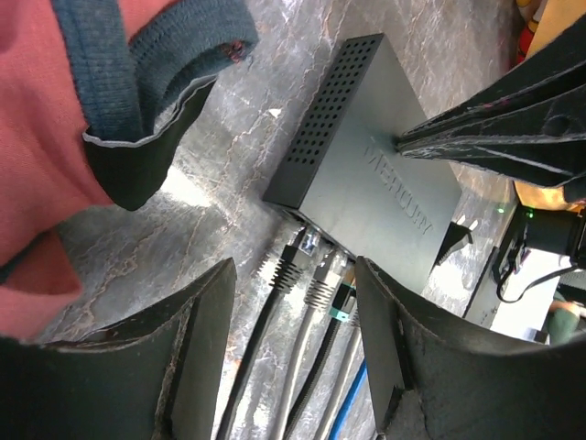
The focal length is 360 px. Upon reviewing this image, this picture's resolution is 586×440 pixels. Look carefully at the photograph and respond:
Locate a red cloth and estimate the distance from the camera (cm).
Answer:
(46, 137), 8.0 cm

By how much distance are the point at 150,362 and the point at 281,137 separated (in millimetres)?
129

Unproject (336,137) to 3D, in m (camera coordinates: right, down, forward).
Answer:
(0.018, -0.038, 0.164)

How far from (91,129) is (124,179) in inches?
0.61

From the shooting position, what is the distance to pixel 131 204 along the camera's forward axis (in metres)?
0.11

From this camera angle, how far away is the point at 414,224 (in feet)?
0.78

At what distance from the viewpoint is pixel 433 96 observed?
272mm

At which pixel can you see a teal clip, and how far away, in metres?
[341, 311], 0.215 metres

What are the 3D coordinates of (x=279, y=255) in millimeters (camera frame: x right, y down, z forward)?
(-10, 18, 190)

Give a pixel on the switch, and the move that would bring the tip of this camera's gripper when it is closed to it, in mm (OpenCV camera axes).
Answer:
(366, 174), offset (37, -43, 38)

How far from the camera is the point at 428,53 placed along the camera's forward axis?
0.836ft

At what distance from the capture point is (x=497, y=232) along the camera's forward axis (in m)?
0.47

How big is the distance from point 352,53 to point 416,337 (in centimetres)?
15.2

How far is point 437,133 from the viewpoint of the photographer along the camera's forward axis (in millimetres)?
178

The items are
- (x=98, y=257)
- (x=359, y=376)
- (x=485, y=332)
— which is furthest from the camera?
(x=359, y=376)

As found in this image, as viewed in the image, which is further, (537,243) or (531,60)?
(537,243)

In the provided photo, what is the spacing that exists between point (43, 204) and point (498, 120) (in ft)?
0.55

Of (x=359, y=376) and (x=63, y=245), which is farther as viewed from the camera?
(x=359, y=376)

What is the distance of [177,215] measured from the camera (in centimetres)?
14.4

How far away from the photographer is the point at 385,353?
0.10 meters
